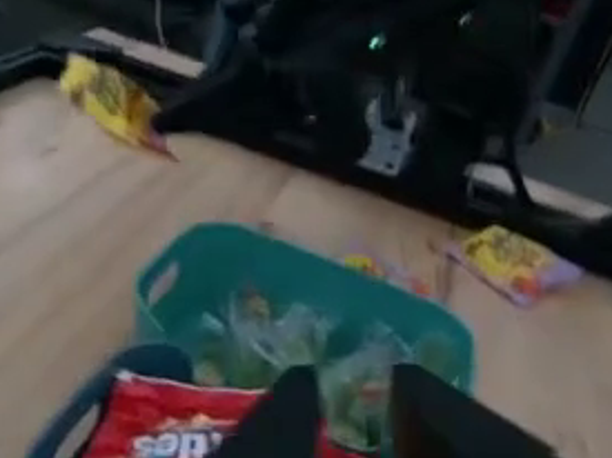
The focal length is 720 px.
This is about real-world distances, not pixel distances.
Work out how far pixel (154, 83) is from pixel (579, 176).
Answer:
272.9 centimetres
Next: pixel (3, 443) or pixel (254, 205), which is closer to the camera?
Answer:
pixel (3, 443)
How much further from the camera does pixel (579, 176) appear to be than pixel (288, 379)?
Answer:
298.1 centimetres
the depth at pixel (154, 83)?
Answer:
67.2 centimetres
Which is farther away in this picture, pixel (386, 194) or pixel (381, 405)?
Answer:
pixel (386, 194)
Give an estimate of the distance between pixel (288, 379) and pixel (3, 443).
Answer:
23.7 centimetres
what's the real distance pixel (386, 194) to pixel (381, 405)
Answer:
32.5 centimetres
